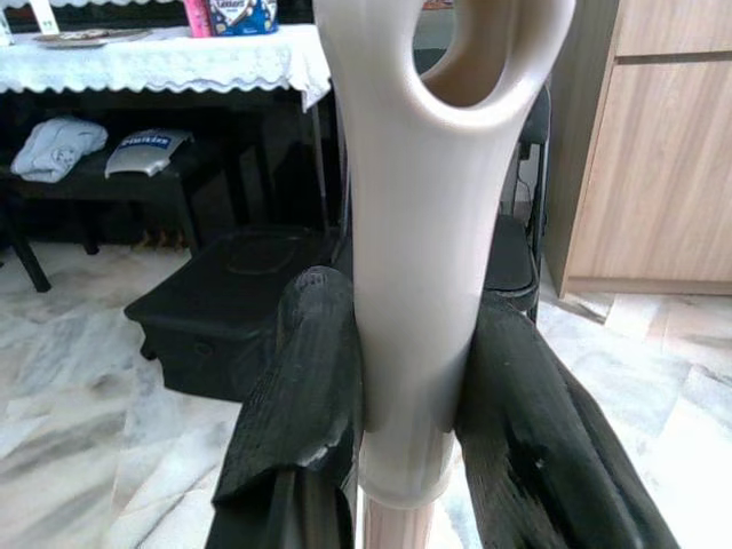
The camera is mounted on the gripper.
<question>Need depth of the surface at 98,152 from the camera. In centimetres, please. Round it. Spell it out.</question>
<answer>one hundred twenty-eight centimetres</answer>
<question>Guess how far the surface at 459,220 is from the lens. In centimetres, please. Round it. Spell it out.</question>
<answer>six centimetres</answer>
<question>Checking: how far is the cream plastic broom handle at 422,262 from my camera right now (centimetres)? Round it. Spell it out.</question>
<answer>seven centimetres</answer>
